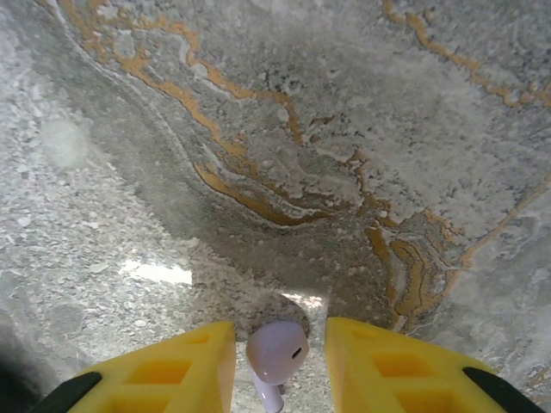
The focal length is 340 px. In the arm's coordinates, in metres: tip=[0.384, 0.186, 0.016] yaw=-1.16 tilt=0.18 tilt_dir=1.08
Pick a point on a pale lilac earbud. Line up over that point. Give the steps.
Pale lilac earbud: pixel (278, 348)
Where the gripper would land: (280, 334)
Offset right in the image ~ 0.000 m
Offset up in the image ~ 0.000 m
Image right, in the arm's axes = (cos(yaw), sin(yaw)) = (cos(-1.16), sin(-1.16)) = (0.399, -0.917)
Image up, in the arm's axes = (-sin(yaw), cos(yaw)) = (0.917, 0.399)
Move = offset right * image right + offset up * image up = 0.000 * (0.399, -0.917) + 0.000 * (0.917, 0.399) = (0.000, 0.000) m
New position = tip + move = (0.384, 0.186) + (0.000, 0.000) = (0.384, 0.186) m
Distance to move = sqrt(0.000**2 + 0.000**2) = 0.000 m
Lined up already (within 0.02 m)? 0.000 < 0.02, so yes
